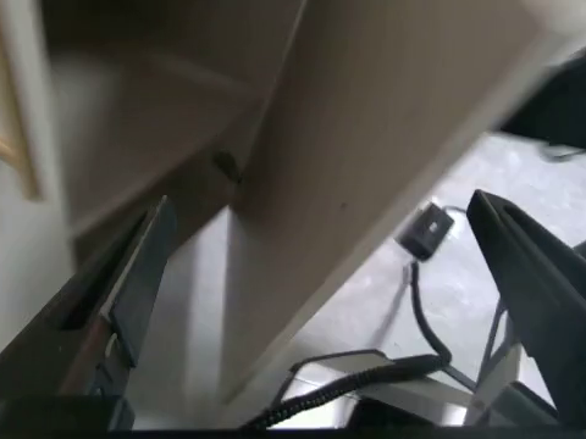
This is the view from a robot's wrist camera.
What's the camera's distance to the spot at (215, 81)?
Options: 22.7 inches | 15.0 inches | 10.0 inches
22.7 inches
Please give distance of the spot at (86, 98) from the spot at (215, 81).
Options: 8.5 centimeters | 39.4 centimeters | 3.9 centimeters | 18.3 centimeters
18.3 centimeters
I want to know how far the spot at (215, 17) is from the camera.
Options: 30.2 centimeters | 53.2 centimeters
53.2 centimeters
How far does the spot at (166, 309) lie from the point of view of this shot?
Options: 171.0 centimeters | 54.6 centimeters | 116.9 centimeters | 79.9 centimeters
79.9 centimeters
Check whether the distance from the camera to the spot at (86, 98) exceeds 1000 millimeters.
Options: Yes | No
No
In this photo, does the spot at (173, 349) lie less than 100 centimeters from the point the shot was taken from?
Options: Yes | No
Yes
